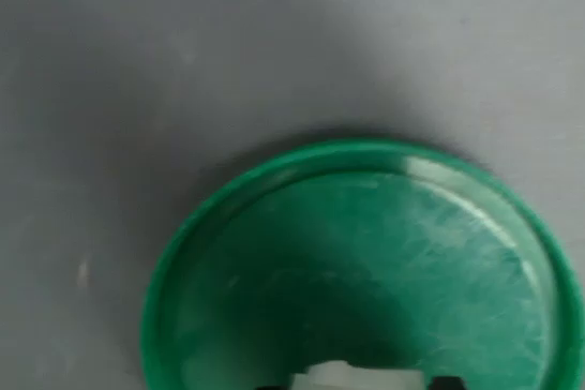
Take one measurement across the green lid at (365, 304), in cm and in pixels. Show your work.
Real size: about 9.1 cm
Opposite edges: (144, 307), (582, 302)
Size in the image = sqrt((582 - 144)^2 + (307 - 302)^2) = 438 px
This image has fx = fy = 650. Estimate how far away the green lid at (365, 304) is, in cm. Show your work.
Depth = focal length * real size / size in the image = 650 * 9.1 / 438 = 13.5 cm
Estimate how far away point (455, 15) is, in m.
0.116
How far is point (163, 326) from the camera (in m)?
0.140
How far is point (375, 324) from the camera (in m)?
0.137
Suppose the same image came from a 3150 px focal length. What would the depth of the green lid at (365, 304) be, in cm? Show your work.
Depth = focal length * real size / size in the image = 3150 * 9.1 / 438 = 65.4 cm
